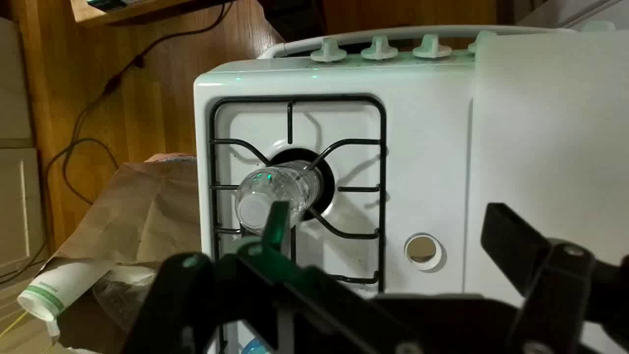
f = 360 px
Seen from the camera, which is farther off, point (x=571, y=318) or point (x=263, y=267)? point (x=263, y=267)
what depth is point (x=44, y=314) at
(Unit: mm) approx. 540 mm
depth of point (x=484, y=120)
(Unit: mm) approx. 432 mm
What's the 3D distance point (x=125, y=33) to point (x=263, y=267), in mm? approx. 1637 mm
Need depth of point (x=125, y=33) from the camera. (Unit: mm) approx. 1434 mm
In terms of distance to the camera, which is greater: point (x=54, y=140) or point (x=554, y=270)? point (x=54, y=140)
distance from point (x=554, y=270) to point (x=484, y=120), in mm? approx. 373 mm
